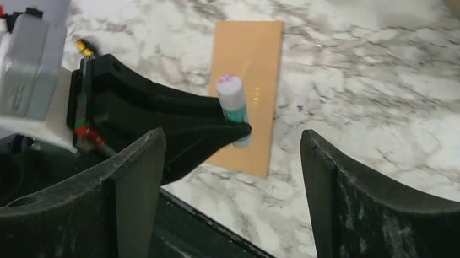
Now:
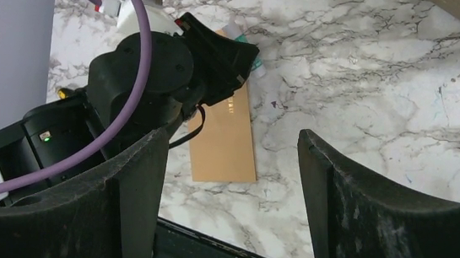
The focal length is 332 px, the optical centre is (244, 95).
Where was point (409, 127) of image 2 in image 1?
[428, 162]
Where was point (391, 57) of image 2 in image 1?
[427, 92]
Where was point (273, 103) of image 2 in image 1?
[300, 107]
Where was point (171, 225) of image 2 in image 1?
[171, 197]
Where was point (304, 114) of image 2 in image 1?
[328, 125]
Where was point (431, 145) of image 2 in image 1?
[445, 183]
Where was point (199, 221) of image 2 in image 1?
[200, 200]
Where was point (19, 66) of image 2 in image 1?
[38, 5]
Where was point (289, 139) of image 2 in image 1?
hidden
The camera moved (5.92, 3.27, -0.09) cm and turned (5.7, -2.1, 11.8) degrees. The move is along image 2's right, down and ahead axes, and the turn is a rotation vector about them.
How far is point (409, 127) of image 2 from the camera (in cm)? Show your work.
Match in image 1: (428, 162)
Lens distortion: small
Corrected for the turn = (428, 162) rotated by (-5.7, 2.1, -11.8) degrees = (462, 156)
Disparity in x = 462 - 409 = 53 px
Pixels from centre = 462 - 244 = 218 px
Depth = (focal length * move right - pixels from centre * move ahead) / disparity = (332 * 5.92 - 218 * (-0.09)) / 53 = (1965.44 - (-19.62)) / 53 = 1985.06 / 53 = 37.5 cm
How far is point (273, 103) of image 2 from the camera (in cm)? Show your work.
Match in image 1: (300, 107)
Lens distortion: small
Corrected for the turn = (300, 107) rotated by (-5.7, 2.1, -11.8) degrees = (318, 127)
Disparity in x = 318 - 273 = 45 px
Pixels from centre = 318 - 244 = 74 px
Depth = (focal length * move right - pixels from centre * move ahead) / disparity = (332 * 5.92 - 74 * (-0.09)) / 45 = (1965.44 - (-6.66)) / 45 = 1972.1 / 45 = 43.8 cm
